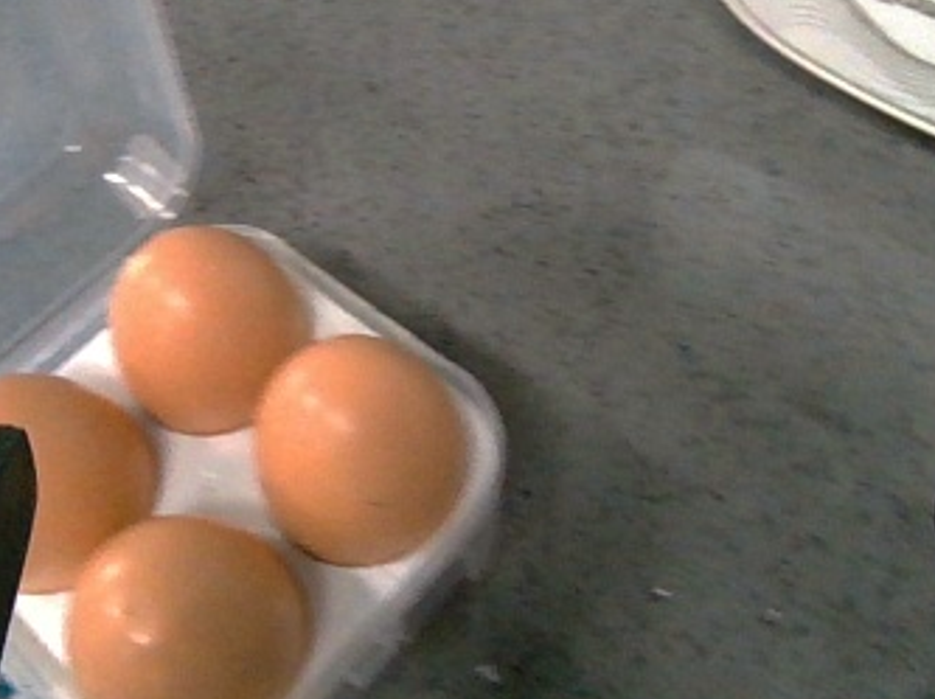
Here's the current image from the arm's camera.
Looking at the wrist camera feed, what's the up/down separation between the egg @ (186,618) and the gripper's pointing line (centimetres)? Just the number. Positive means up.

-8.0

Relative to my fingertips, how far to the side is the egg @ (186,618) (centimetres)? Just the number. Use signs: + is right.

-4.0

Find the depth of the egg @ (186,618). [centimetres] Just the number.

18.5

